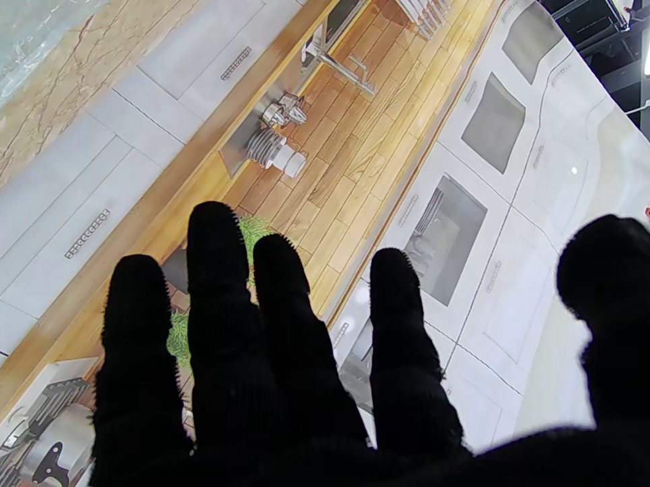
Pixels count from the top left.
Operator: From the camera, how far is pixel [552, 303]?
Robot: 74.4 cm.
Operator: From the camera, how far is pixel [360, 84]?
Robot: 67.1 cm.
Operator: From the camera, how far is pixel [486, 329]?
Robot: 66.4 cm.
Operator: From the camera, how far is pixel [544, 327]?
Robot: 72.3 cm.
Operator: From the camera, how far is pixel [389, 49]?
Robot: 71.1 cm.
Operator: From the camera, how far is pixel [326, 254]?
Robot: 59.7 cm.
